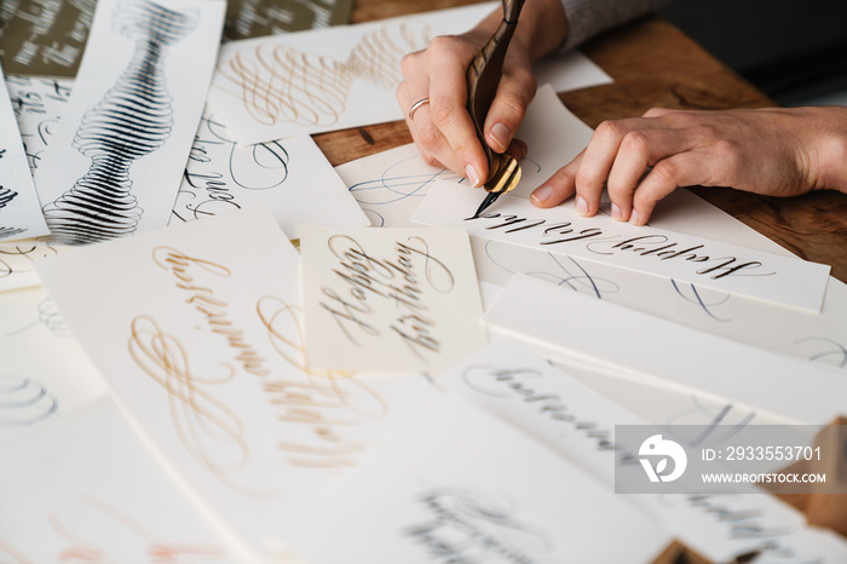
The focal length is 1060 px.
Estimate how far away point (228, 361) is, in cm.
43.3
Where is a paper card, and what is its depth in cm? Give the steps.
Location: (631, 247)
Endpoints: (424, 203), (823, 287)
Size in the image = √((823 − 424)² + (287 − 203)²) = 408 px
Actual size ≈ 19.7 cm
Depth = focal length × actual size ÷ size in the image = 1060 × 19.7 ÷ 408 = 51.2 cm
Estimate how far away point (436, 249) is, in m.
0.49
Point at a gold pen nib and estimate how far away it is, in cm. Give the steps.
Location: (500, 179)
Endpoints: (476, 218), (512, 157)
Size in the image = √((512 − 476)² + (218 − 157)²) = 71 px
Actual size ≈ 3.5 cm
Depth = focal length × actual size ÷ size in the image = 1060 × 3.5 ÷ 71 = 52.3 cm
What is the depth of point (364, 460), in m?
0.40
